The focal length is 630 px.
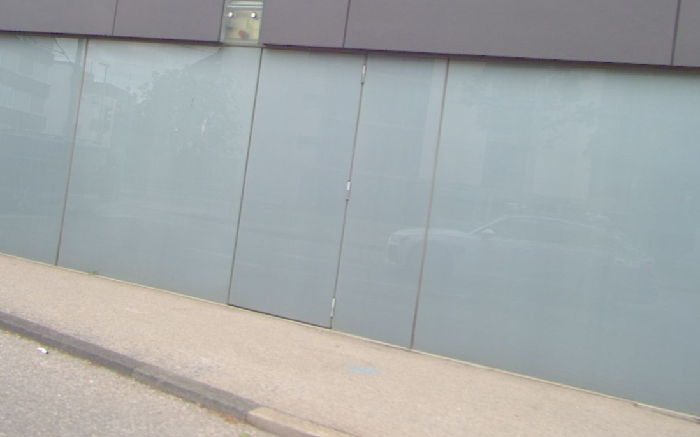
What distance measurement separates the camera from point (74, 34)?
756 centimetres

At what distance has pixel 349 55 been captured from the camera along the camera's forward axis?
643 centimetres

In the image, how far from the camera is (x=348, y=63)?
6411mm

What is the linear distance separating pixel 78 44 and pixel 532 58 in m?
5.50

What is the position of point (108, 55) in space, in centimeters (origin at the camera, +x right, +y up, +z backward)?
(-296, 191, -749)

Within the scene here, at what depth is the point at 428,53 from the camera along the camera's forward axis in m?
5.98

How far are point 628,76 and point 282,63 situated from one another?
339 centimetres

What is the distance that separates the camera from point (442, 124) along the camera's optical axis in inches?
239

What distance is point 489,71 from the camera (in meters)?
5.93

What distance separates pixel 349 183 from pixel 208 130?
6.00ft

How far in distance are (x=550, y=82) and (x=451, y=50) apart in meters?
0.95

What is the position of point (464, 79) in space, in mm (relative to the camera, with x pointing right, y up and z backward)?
(1092, 1290, -5991)

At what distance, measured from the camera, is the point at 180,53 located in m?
7.12

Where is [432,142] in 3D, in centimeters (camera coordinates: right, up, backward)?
(80, 72, -612)

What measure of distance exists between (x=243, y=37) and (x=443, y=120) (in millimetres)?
2446

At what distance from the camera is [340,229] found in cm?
644

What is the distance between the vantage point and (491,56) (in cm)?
577
